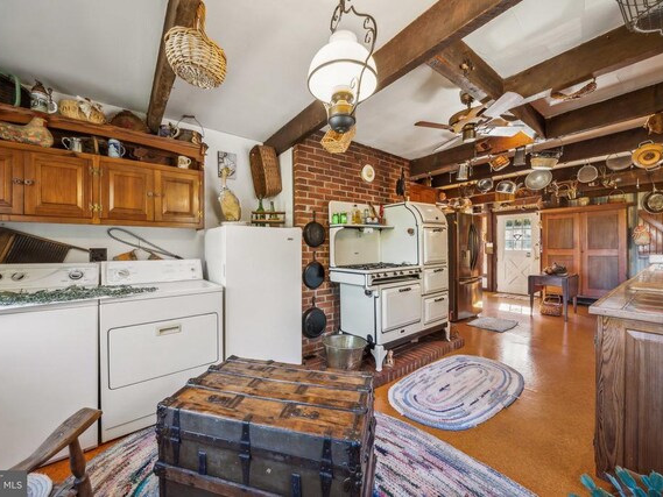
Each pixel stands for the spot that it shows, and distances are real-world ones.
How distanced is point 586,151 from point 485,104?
2578 millimetres

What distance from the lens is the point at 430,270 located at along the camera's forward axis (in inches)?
137

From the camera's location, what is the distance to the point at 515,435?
1973 millimetres

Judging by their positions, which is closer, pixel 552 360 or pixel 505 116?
pixel 505 116

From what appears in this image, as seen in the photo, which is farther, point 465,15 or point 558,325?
point 558,325

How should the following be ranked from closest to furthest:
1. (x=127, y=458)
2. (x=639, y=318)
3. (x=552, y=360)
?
(x=639, y=318)
(x=127, y=458)
(x=552, y=360)

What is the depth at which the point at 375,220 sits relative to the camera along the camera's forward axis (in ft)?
11.5

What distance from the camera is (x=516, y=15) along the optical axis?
174cm

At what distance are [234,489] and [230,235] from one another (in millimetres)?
1737

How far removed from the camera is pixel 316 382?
54.8 inches

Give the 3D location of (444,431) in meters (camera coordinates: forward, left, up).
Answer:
(2.02, -0.77, -1.26)

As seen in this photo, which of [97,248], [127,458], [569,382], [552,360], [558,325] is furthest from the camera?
[558,325]

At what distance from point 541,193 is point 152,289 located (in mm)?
7219

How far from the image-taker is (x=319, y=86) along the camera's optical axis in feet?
4.03

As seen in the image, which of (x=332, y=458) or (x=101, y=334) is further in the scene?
(x=101, y=334)

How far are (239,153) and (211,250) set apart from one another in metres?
1.15

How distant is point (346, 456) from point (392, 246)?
293 cm

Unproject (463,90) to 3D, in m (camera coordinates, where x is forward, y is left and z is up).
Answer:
(2.28, -1.02, 1.23)

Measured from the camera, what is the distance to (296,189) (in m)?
3.07

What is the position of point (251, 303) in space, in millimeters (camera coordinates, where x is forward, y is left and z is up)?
(2490, 711, -479)

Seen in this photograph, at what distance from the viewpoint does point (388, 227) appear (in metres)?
3.71

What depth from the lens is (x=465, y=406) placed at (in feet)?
7.51

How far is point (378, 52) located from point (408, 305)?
2.32 m
